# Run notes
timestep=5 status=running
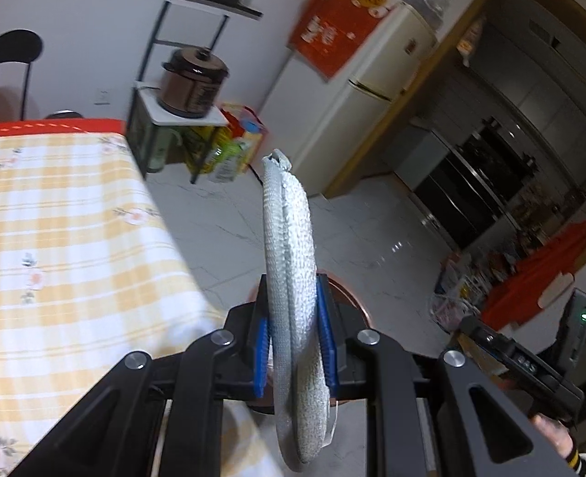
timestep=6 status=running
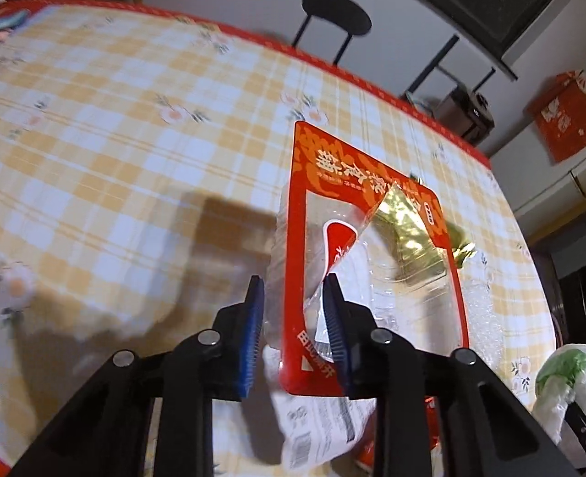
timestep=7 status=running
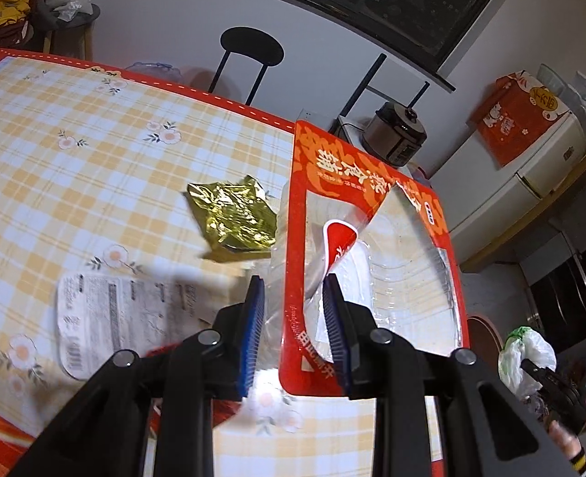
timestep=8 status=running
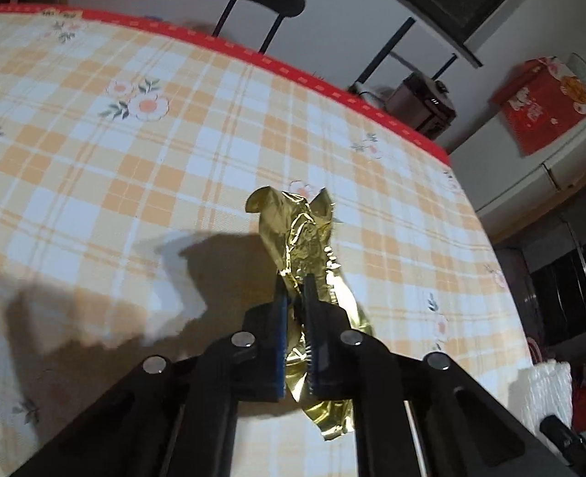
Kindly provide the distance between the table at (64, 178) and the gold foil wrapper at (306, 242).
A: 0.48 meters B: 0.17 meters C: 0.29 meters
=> B
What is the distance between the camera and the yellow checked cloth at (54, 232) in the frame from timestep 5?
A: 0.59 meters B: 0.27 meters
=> B
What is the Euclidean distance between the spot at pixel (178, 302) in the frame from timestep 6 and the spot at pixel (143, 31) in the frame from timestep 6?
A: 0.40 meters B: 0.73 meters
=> A
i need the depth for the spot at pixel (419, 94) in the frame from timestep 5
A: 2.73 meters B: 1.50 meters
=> B
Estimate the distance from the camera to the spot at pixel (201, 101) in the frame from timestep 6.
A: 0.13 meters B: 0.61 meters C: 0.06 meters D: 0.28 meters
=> D
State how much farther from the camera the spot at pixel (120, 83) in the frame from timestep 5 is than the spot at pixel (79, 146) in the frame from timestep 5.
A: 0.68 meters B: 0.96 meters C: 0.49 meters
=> A
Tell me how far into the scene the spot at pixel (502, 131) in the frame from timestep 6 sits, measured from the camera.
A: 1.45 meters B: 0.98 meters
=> A
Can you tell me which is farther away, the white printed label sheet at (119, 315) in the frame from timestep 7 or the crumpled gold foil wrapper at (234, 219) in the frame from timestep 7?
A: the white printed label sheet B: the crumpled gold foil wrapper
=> B
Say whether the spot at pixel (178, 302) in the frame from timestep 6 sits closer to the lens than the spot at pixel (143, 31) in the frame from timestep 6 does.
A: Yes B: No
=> A
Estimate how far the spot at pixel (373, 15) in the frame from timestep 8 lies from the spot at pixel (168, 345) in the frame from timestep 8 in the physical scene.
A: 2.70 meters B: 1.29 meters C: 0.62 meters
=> B
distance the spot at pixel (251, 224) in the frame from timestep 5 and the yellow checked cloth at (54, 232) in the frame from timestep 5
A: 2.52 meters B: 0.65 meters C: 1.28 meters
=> C
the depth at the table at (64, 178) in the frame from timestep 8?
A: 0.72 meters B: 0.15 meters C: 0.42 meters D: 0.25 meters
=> B
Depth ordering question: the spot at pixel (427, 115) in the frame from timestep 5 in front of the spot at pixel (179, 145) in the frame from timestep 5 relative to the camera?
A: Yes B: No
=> B
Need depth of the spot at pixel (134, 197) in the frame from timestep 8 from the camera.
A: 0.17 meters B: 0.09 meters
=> A
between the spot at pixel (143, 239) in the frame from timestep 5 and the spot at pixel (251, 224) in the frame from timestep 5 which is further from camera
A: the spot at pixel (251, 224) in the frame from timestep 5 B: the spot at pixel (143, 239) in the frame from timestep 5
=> A
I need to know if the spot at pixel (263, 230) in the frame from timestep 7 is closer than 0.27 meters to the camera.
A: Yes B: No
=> B
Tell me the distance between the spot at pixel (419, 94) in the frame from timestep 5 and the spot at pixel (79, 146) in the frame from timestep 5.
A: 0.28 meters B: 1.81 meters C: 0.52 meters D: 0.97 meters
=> B
